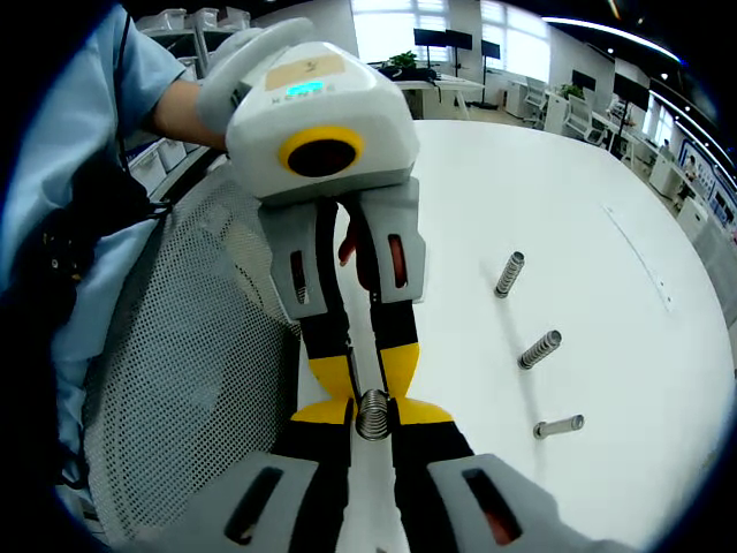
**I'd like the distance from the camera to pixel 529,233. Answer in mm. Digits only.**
294

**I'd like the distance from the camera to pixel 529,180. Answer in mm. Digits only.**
380

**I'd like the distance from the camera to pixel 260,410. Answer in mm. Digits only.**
196

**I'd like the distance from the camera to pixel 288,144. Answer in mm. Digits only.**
62

